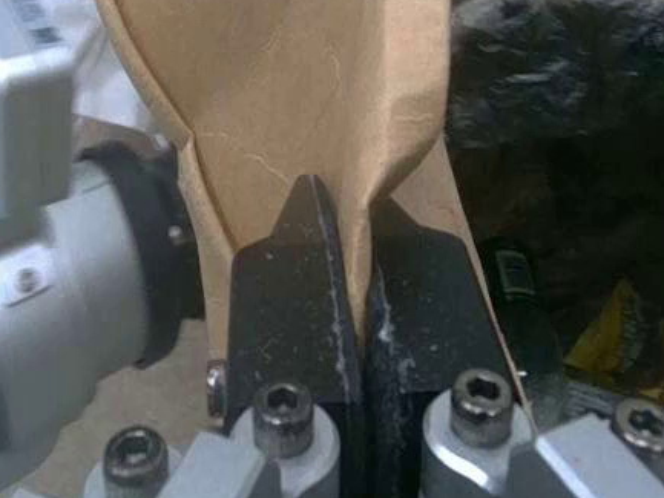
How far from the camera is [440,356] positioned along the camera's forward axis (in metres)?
0.102

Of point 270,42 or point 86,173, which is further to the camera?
point 86,173

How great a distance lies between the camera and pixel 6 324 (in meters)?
0.287

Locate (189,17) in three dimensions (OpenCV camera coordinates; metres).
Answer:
(-0.028, -0.034, 0.143)

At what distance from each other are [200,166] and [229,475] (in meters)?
0.079

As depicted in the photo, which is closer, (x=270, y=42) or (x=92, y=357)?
(x=270, y=42)

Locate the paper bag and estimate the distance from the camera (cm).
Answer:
(269, 13), 14.2 cm

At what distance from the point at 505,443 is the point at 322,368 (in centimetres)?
2.4

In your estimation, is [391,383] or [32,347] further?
[32,347]

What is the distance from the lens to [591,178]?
399mm

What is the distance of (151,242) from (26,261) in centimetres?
5.2

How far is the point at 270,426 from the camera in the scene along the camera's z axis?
0.295ft

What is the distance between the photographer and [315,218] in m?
0.126

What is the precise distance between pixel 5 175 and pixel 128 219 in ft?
0.190

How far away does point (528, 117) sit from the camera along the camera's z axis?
369 mm

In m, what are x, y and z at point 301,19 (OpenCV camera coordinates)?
(-0.006, -0.033, 0.140)

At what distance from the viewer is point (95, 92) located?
549mm

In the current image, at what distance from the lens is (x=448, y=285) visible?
113mm
